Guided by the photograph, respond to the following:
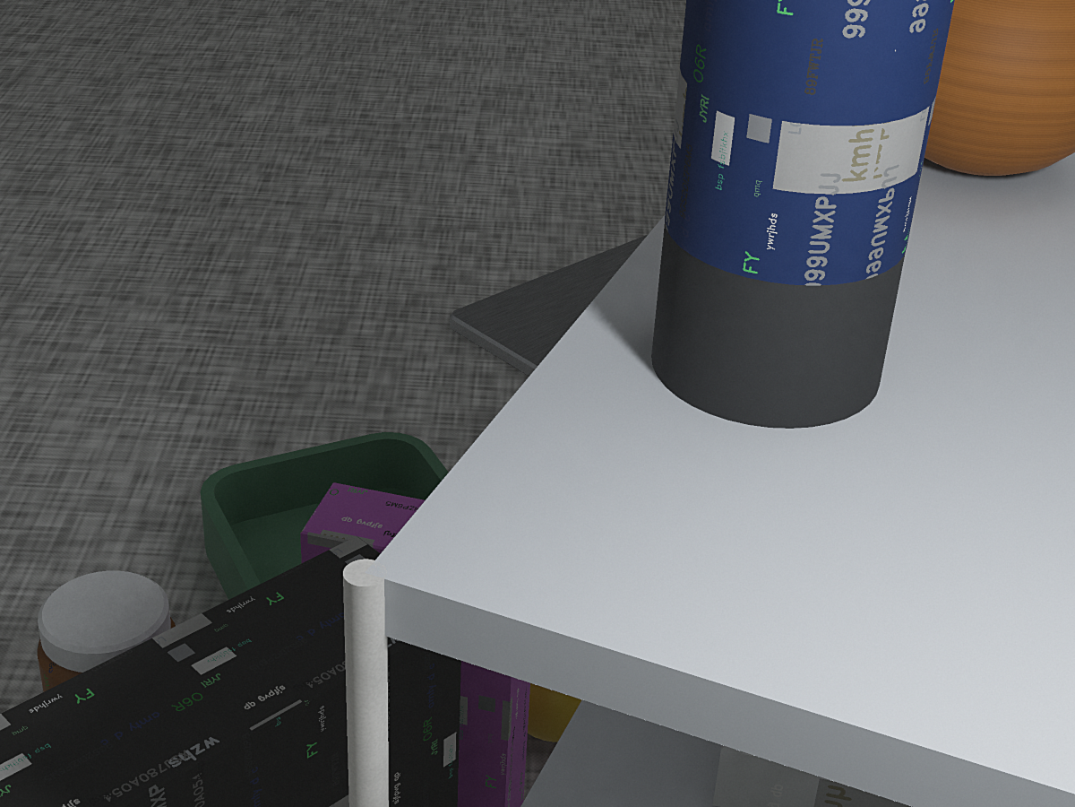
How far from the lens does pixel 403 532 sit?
0.34 metres

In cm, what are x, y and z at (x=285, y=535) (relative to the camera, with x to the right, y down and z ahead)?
(-14.8, 7.7, 90.5)

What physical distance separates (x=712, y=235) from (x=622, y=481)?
0.202 ft

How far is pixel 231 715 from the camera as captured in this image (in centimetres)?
49.4

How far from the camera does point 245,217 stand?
4.147 ft

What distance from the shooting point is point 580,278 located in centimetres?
117.5

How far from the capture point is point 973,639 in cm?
31.8

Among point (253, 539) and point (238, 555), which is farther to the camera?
point (253, 539)

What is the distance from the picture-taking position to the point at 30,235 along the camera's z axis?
1.22 metres

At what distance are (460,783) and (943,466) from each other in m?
0.35

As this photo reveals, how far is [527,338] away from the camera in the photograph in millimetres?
1094

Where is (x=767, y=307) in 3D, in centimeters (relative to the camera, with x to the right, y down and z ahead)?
(5.4, -2.3, 36.5)

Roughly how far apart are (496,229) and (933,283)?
83.6cm

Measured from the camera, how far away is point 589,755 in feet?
1.70

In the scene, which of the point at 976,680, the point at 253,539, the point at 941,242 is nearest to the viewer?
the point at 976,680

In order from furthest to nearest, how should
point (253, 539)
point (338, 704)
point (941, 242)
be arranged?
1. point (253, 539)
2. point (338, 704)
3. point (941, 242)

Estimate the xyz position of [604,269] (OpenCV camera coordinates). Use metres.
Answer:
(0.051, -0.103, 1.189)

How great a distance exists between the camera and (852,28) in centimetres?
32.8

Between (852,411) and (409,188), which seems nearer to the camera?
(852,411)

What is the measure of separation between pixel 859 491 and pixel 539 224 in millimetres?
935

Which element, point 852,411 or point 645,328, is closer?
point 852,411

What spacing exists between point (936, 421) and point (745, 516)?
2.68 inches

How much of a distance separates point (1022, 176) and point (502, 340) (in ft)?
1.97
